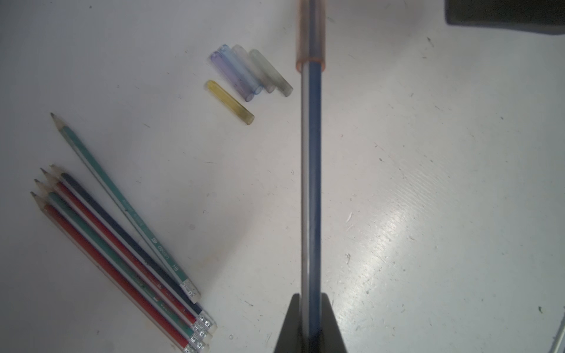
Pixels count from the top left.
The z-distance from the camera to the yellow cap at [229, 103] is 0.184m.
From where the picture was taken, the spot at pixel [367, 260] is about 0.195m away.
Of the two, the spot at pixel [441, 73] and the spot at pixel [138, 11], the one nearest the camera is the spot at pixel [138, 11].
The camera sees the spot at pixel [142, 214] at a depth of 0.171m.
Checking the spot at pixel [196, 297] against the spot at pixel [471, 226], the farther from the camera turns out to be the spot at pixel [471, 226].
